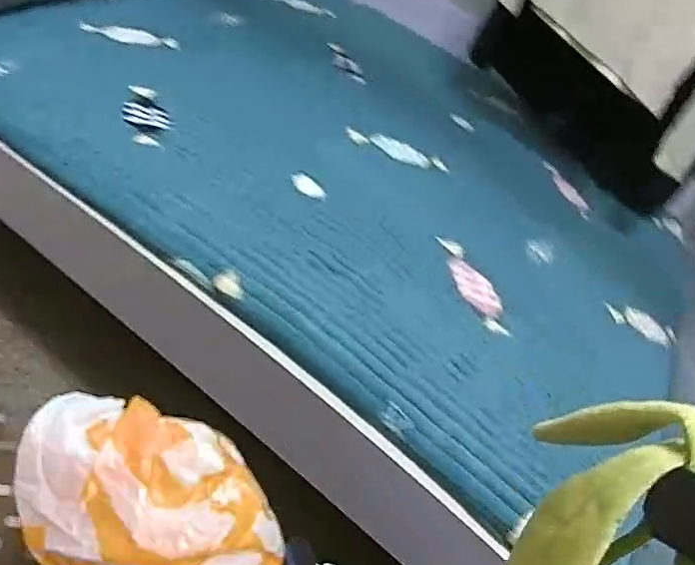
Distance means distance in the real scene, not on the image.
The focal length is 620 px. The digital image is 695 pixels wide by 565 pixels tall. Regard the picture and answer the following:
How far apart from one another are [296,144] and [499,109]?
0.693m

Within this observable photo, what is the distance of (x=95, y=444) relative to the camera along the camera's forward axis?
83mm

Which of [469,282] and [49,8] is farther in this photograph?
[49,8]

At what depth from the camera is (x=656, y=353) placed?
0.928 meters

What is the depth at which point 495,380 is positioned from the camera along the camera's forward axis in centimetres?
69.4

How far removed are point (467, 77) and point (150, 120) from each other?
3.016 ft

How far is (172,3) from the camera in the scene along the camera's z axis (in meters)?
1.167

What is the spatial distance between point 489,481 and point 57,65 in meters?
0.827

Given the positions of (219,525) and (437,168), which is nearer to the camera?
(219,525)

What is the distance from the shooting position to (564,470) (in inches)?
25.09

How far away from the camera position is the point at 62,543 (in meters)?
0.080

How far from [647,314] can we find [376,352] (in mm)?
626

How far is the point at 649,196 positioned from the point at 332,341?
100.7 cm

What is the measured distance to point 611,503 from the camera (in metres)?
0.135

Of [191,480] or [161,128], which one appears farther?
[161,128]

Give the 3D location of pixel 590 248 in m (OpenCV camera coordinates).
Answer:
(0.451, -0.079, 1.073)

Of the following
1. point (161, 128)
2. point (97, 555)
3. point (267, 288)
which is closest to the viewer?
point (97, 555)

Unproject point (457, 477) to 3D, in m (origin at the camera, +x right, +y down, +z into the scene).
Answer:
(0.116, 0.187, 0.590)

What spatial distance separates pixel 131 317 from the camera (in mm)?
721

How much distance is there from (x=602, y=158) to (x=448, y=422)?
939mm

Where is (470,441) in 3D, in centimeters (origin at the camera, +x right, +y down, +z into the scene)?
(13.1, 15.5, 61.0)

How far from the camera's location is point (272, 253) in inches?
27.30

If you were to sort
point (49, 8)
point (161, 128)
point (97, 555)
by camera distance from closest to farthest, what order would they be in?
1. point (97, 555)
2. point (161, 128)
3. point (49, 8)
